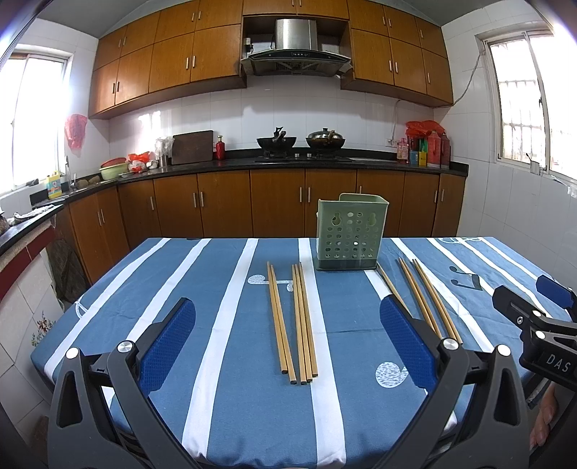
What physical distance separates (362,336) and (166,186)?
1.614 meters

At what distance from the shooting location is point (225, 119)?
1.809 metres

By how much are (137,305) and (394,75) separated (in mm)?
2184

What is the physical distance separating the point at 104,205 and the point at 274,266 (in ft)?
5.240

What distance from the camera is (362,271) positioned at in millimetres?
430

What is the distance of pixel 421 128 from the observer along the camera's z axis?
1.725m

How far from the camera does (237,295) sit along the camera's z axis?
0.361m

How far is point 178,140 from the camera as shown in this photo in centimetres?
178.0

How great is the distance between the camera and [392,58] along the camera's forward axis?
132.2 centimetres

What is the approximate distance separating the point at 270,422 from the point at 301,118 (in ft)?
6.899

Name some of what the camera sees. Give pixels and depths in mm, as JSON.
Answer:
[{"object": "tablecloth", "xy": [224, 361], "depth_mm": 232}, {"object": "green perforated utensil holder", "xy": [349, 233], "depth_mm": 407}, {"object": "kitchen counter", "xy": [289, 162], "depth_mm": 1453}]

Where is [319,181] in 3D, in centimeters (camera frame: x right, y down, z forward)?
(22.1, -36.8, 151.1)

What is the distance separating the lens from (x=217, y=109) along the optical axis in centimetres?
176.6

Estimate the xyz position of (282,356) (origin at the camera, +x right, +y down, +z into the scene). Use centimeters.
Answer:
(-0.6, 14.7, 24.0)

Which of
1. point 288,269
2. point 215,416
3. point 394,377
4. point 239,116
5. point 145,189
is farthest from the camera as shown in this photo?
point 239,116

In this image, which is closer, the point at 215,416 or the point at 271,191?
the point at 215,416

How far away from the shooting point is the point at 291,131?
6.194ft

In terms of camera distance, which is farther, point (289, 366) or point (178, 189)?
point (178, 189)
